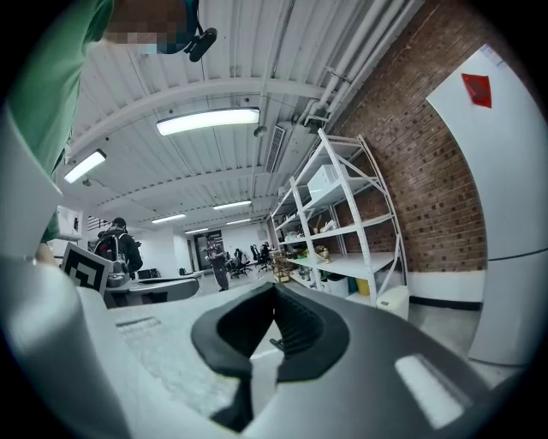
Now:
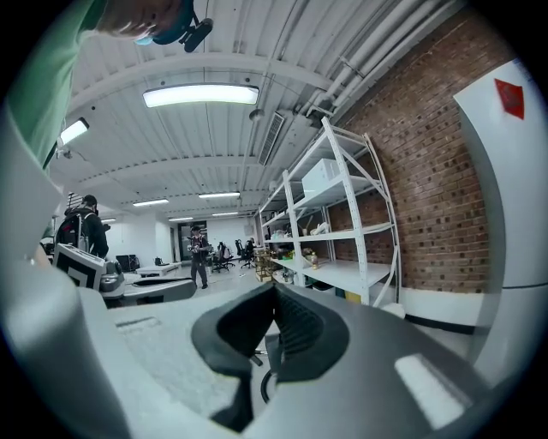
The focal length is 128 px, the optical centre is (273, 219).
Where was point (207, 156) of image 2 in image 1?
[218, 171]
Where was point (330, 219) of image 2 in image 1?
[338, 216]
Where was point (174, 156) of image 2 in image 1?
[187, 174]
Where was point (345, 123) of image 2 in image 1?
[340, 125]
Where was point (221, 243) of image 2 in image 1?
[237, 250]
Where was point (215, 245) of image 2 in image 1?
[232, 252]
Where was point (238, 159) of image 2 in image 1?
[247, 171]
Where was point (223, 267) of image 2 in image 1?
[241, 272]
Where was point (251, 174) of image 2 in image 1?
[259, 182]
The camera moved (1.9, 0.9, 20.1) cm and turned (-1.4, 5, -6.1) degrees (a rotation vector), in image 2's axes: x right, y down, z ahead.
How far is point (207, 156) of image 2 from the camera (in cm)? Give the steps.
In image 1: (218, 171)
Lens distortion: too large to triangulate
Estimated depth ≈ 239.3 cm
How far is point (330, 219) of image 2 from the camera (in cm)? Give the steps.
In image 1: (338, 216)
Lens distortion: small
Without the rotation = (338, 216) rotated by (1.4, -5, 6.1) degrees = (325, 219)
Shift in x = 325 − 330 = -5 px, too small to triangulate
Estimated depth ≈ 184.5 cm
